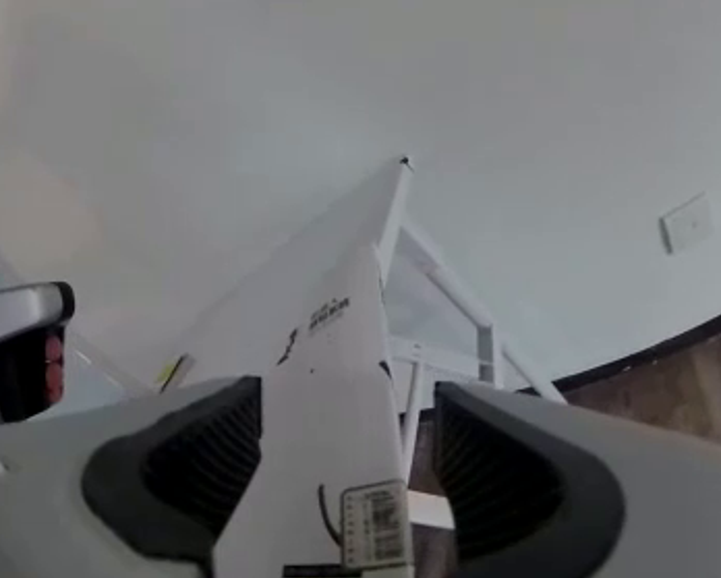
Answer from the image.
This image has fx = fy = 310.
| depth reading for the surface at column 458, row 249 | 49.2 cm |
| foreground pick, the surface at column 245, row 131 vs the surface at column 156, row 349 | The surface at column 245, row 131 |
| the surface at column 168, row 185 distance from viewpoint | 52.6 cm |
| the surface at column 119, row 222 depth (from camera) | 62.5 cm |
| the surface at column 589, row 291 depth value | 48.7 cm |
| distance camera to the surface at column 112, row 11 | 29.2 cm |
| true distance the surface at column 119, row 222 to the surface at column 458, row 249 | 75.9 cm |
